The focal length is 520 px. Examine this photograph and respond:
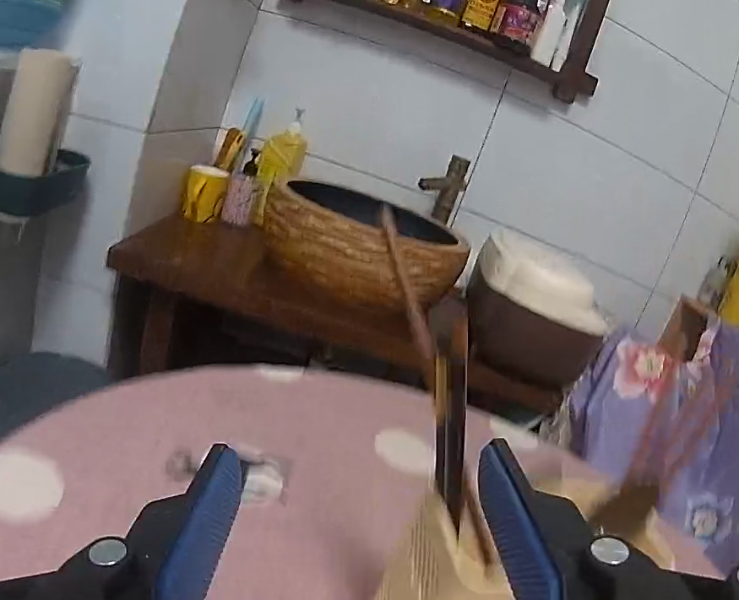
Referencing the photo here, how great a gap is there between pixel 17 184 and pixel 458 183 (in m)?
0.853

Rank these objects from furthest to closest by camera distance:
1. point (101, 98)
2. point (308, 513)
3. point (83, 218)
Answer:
point (83, 218) > point (101, 98) > point (308, 513)

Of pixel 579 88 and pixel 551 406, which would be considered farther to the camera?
pixel 579 88

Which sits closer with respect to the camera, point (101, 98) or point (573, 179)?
point (101, 98)

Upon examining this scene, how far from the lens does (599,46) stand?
1057 millimetres

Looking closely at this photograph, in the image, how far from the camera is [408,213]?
3.551ft

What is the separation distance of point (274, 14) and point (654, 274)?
1155 millimetres

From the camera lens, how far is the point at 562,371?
2.653 ft

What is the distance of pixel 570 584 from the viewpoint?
6.8cm

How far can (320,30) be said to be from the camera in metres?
1.061

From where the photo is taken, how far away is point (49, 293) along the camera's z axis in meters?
0.843

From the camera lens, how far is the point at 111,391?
44.0 cm

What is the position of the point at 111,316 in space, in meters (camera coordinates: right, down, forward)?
(-0.467, 0.028, 0.857)

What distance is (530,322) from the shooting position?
0.762 metres

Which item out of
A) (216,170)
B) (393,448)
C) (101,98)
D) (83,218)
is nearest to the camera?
(393,448)

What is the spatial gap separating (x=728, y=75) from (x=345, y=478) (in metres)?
1.391

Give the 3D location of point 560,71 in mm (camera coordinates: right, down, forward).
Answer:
(428, -515, 1028)

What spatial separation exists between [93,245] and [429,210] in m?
0.740

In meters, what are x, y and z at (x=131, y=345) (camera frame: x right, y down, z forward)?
(-0.467, 0.087, 0.941)

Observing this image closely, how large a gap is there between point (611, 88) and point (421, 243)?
28.51 inches

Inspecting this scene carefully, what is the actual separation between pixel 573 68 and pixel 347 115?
0.535 m

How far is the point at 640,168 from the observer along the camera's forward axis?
1154 mm

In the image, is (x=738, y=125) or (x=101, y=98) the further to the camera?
(x=738, y=125)
